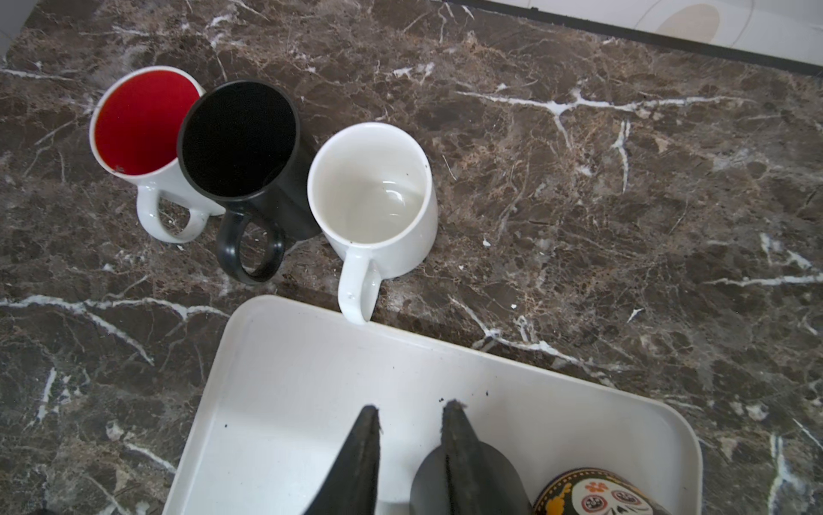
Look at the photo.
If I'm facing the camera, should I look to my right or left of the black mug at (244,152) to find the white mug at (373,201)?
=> Left.
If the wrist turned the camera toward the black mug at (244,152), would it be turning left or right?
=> Left.
